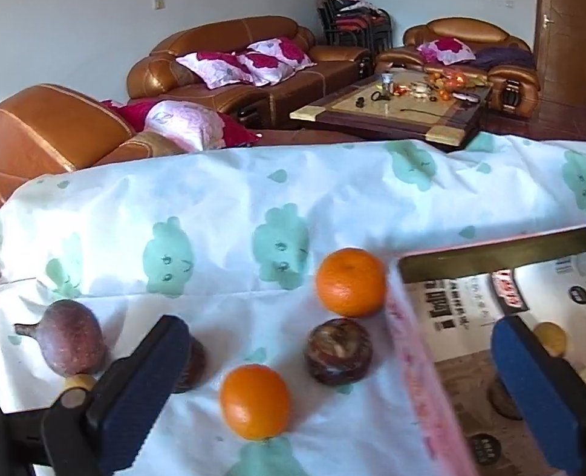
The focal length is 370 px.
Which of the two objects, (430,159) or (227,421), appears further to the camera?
(430,159)

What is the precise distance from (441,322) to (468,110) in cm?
169.6

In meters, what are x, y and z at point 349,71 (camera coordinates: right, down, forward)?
(0.475, -1.461, 2.997)

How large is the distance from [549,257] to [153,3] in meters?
2.908

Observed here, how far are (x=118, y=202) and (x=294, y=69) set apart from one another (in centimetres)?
274.3

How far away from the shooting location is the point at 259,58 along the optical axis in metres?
2.484

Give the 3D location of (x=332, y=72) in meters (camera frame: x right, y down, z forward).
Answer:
(0.299, -1.325, 2.758)

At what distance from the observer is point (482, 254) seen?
21.5cm

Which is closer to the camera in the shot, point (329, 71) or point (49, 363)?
point (49, 363)

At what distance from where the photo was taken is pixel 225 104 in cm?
192.6

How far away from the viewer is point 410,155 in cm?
29.2

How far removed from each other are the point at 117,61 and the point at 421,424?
8.906ft

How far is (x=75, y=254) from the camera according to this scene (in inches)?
10.87

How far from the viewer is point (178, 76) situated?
7.161ft

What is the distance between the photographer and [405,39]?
342.9 centimetres

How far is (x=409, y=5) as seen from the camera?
348.8 centimetres

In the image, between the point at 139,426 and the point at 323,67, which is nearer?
the point at 139,426

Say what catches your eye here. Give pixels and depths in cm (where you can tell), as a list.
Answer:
- pink tin box (419, 381): 15.9 cm
- purple fruit (70, 336): 18.5 cm
- dark brown fruit (338, 351): 19.1 cm
- white cloth (229, 224): 28.2 cm
- small tan fruit (551, 337)
